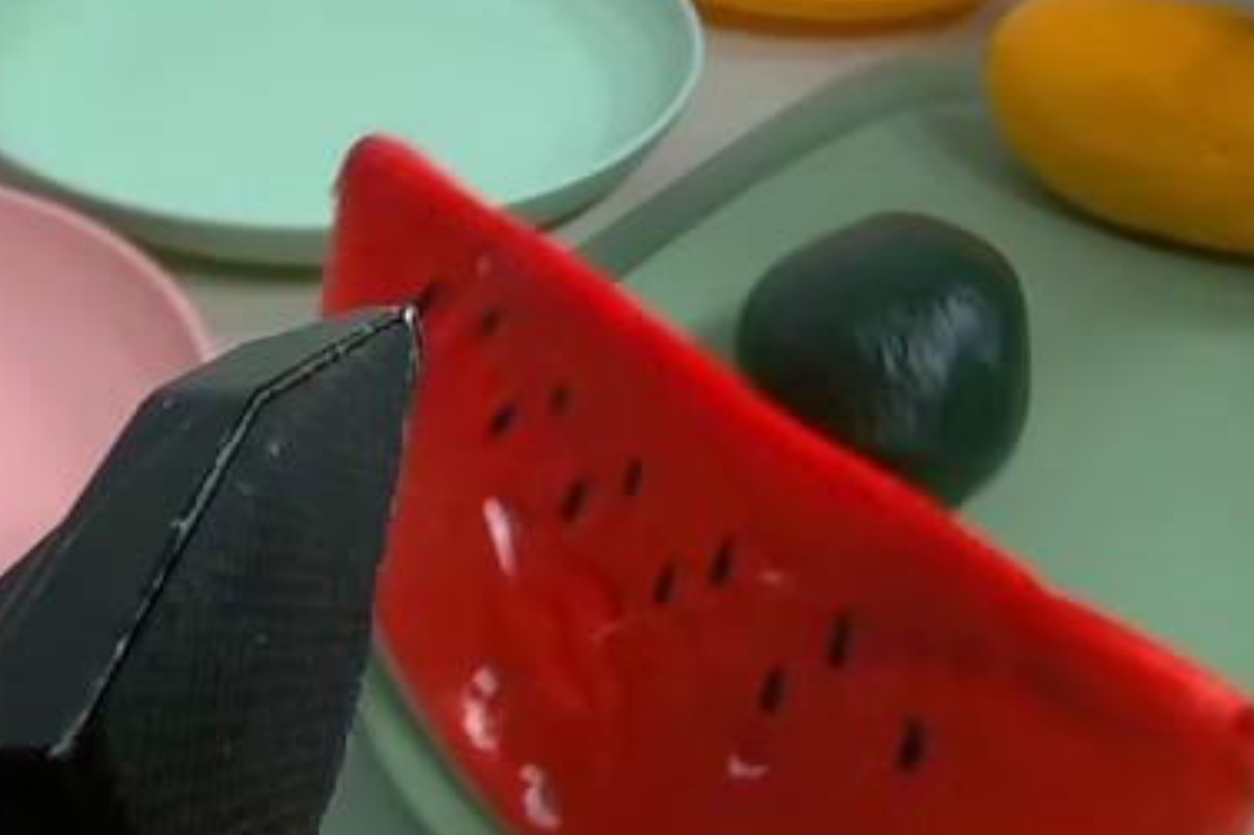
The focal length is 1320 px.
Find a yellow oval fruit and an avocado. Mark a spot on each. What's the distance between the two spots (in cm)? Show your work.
Yellow oval fruit: at (1172, 114), depth ≈ 30.7 cm
Avocado: at (886, 331), depth ≈ 22.3 cm
Difference across the image ≈ 8.8 cm
Depth difference = 30.7 - 22.3 = 8.4 cm
Total distance = √(difference across the image² + depth difference²) = √(8.8² + 8.4²) = 12.2 cm
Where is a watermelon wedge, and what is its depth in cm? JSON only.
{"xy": [789, 726], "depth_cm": 15.4}
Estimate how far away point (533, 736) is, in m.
0.177
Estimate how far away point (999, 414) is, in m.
0.226
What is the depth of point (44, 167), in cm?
28.7
